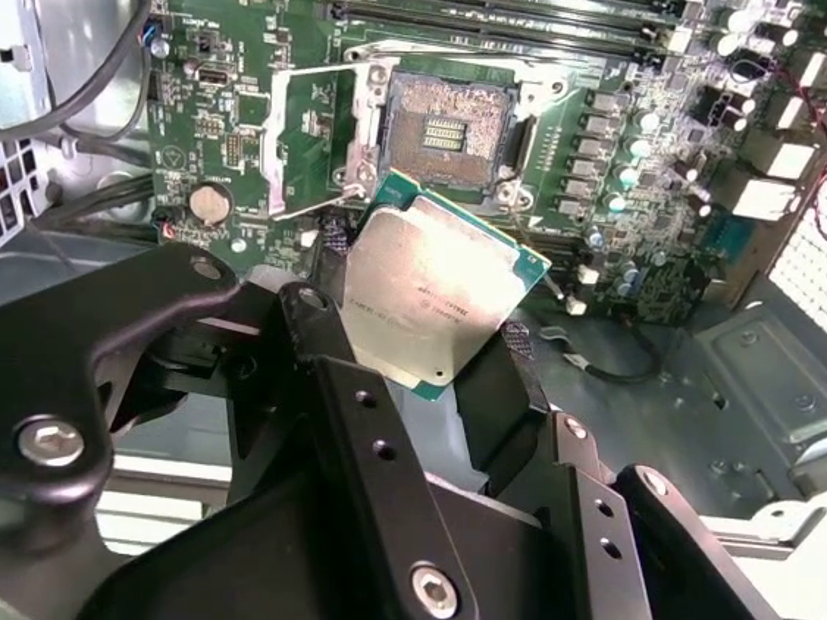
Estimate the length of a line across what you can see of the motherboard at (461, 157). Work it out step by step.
Actual size ≈ 31.1 cm
Endpoints: (154, 157), (824, 157)
Size in the image = 824 - 154 = 670 px
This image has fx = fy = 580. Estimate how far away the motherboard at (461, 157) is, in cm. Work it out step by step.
Depth = focal length × actual size / size in the image = 580 × 31.1 / 670 = 26.9 cm
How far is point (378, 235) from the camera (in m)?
0.137
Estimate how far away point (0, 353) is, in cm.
6.9
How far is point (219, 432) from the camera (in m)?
0.224
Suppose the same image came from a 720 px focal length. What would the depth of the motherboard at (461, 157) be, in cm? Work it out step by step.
Depth = focal length × actual size / size in the image = 720 × 31.1 / 670 = 33.4 cm
